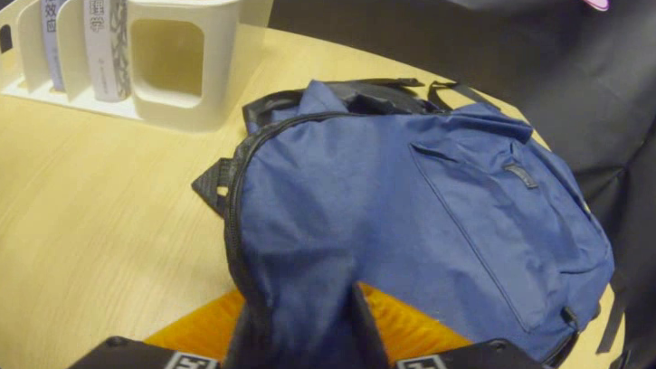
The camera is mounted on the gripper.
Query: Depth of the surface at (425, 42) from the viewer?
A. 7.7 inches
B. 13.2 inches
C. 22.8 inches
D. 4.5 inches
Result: C
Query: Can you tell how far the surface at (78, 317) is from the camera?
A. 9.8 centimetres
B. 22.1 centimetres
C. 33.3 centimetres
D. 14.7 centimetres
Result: D
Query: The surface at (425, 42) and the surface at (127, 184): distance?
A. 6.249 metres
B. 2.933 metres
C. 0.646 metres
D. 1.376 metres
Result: C
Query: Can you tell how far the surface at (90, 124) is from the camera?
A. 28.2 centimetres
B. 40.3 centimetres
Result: A
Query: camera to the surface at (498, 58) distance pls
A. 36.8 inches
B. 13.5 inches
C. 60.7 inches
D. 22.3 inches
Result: D
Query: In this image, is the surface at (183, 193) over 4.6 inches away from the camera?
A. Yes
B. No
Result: A
